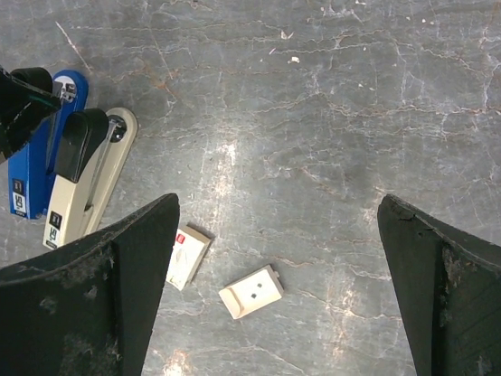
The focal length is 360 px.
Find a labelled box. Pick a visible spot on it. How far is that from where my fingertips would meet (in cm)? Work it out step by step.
Where the fingertips would meet: at (276, 202), depth ≈ 14.9 cm
Labelled box: at (186, 257), depth ≈ 33.4 cm
Forward = object depth − fingertip depth = 33.4 − 14.9 = 18.5 cm
Right of the fingertips ≈ -8.8 cm
Down from the fingertips ≈ 7.4 cm
Distance = √(forward² + right² + down²) = √(18.5² + (-8.8)² + 7.4²) = 21.8 cm
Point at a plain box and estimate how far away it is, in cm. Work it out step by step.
Location: (251, 292)
Opposite edges: (226, 306), (279, 279)
Size in the image = √((279 − 226)² + (306 − 279)²) = 59 px
Actual size ≈ 5.8 cm
Distance from the camera = focal length × actual size / size in the image = 360 × 5.8 / 59 = 35.4 cm
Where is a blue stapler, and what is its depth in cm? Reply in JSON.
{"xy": [28, 171], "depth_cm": 32.0}
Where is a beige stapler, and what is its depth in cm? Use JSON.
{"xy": [84, 179], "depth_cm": 32.2}
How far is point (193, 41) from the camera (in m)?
0.34
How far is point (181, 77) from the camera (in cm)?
34.7
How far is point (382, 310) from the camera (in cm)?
32.4
